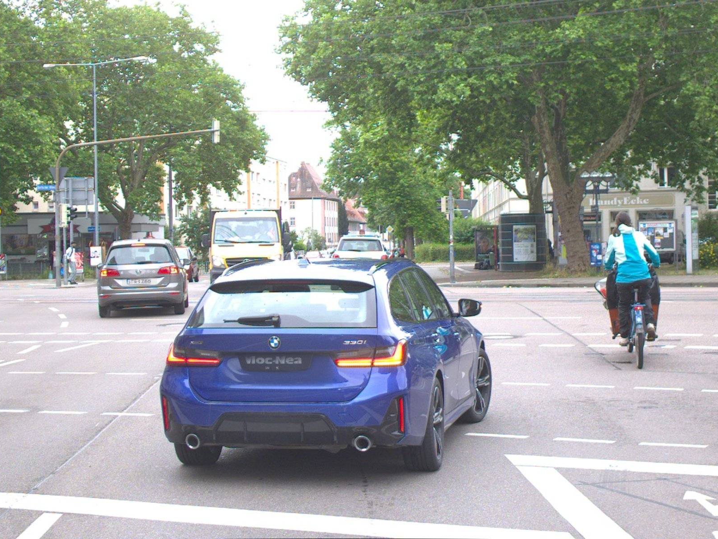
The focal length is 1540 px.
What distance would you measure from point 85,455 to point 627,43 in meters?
43.7

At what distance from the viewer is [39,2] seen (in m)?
78.1

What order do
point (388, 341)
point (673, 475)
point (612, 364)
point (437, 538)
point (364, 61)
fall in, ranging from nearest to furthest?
1. point (437, 538)
2. point (388, 341)
3. point (673, 475)
4. point (612, 364)
5. point (364, 61)

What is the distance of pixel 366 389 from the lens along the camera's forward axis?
9.49 meters

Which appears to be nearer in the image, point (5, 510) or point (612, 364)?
point (5, 510)

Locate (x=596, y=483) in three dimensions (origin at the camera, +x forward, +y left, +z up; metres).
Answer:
(10.01, -1.54, -1.38)

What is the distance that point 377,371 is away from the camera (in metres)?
9.53

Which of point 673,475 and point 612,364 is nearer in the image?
point 673,475

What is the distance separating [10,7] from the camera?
7935 cm

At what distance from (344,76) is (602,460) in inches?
1798

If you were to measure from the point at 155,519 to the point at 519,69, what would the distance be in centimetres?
4480

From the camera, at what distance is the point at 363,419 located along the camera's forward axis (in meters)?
9.38

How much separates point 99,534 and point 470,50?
149 feet

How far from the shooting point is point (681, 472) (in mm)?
10567

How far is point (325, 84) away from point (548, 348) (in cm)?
3650

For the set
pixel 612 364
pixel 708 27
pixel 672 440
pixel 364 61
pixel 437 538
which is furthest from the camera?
pixel 364 61

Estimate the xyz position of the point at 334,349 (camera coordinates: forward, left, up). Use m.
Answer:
(9.48, 0.15, -0.49)

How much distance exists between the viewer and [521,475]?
1040 cm

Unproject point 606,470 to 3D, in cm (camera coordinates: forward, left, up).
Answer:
(1067, -171, -138)

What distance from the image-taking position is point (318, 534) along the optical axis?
8.34m

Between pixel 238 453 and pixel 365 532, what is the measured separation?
1563mm

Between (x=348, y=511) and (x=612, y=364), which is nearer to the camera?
(x=348, y=511)

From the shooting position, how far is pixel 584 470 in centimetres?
1067
